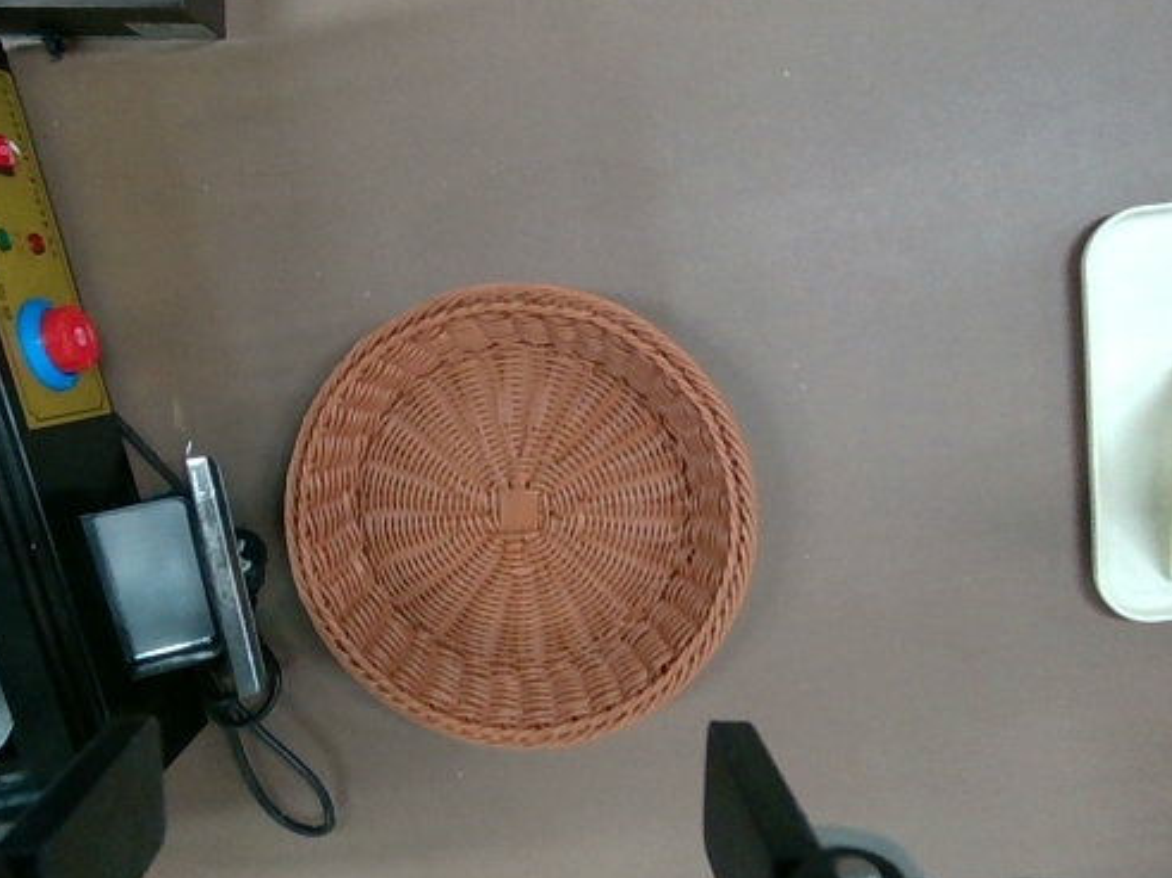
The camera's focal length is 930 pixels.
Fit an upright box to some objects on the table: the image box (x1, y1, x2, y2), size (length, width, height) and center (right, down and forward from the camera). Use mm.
- round wicker basket: [286, 286, 757, 747]; [282, 280, 60]; [-41, 49, 596] mm

